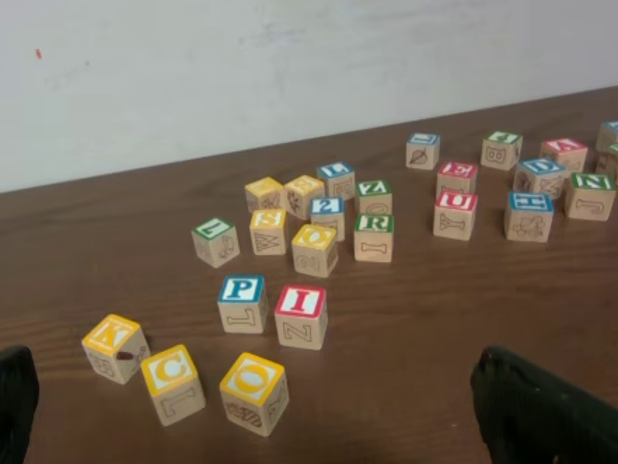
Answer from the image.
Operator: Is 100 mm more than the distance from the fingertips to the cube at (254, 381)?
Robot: nope
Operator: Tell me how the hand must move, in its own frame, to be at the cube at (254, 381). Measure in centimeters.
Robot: right 0.3 cm, down 13.1 cm, forward 12.2 cm
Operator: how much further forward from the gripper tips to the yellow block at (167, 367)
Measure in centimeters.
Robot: approx. 13.8 cm
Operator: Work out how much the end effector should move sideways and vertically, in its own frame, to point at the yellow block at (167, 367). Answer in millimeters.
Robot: left 50 mm, down 137 mm
